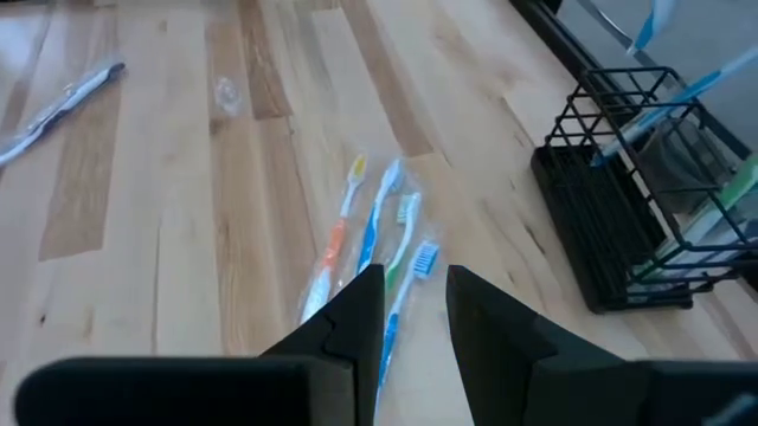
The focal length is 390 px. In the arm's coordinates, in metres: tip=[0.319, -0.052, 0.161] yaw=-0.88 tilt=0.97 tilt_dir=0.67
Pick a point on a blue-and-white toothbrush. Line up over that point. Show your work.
Blue-and-white toothbrush: at (424, 256)
Where the gripper would land: (387, 393)
Gap right in the picture ≈ 0.029 m
Gap up in the picture ≈ 0.096 m
Picture right, in the arm's axes = (cos(yaw), sin(yaw)) = (cos(-0.88), sin(-0.88)) = (0.637, -0.771)
Picture up, in the arm's axes = (-sin(yaw), cos(yaw)) = (0.771, 0.637)
Move = gap right * picture right + gap up * picture up = 0.029 * (0.637, -0.771) + 0.096 * (0.771, 0.637) = (0.092, 0.039) m
New position = tip + move = (0.319, -0.052) + (0.092, 0.039) = (0.411, -0.013) m
Length of the move = sqrt(0.092^2 + 0.039^2) = 0.100 m
Lined up before moving (within 0.02 m)? 0.100 >= 0.02, so no
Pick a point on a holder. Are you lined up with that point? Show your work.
Holder: at (614, 219)
Where the gripper would land: (387, 393)
Gap right in the picture ≈ 0.185 m
Gap up in the picture ≈ 0.128 m
Picture right, in the arm's axes = (cos(yaw), sin(yaw)) = (cos(-0.88), sin(-0.88)) = (0.637, -0.771)
Picture up, in the arm's axes = (-sin(yaw), cos(yaw)) = (0.771, 0.637)
Move = gap right * picture right + gap up * picture up = 0.185 * (0.637, -0.771) + 0.128 * (0.771, 0.637) = (0.217, -0.061) m
New position = tip + move = (0.319, -0.052) + (0.217, -0.061) = (0.536, -0.113) m
Length of the move = sqrt(0.217^2 + (-0.061)^2) = 0.225 m
Lined up (within 0.02 m)? 0.225 >= 0.02, so no
